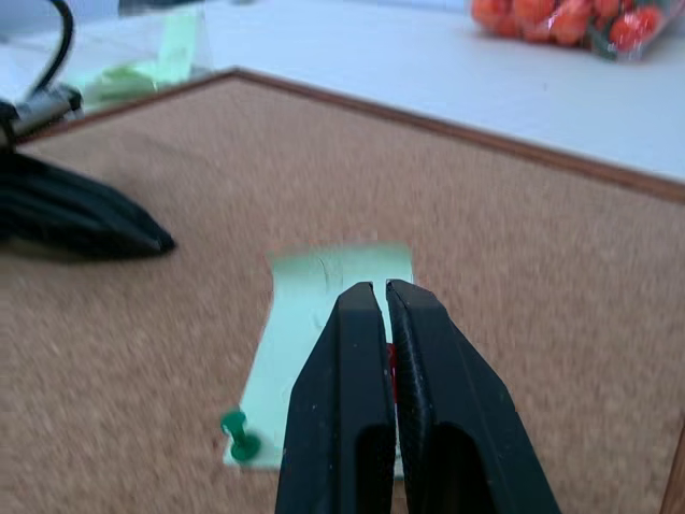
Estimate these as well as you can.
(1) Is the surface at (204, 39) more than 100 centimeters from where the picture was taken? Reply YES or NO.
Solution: NO
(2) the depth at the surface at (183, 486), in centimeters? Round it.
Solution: Maybe 10 centimeters.
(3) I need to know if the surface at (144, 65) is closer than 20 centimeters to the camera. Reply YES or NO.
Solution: NO
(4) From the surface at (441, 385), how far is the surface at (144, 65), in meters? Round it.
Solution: Close to 0.42 meters.
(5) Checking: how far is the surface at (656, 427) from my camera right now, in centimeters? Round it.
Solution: Roughly 11 centimeters.
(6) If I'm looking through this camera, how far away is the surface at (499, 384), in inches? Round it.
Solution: The depth is 3 inches.
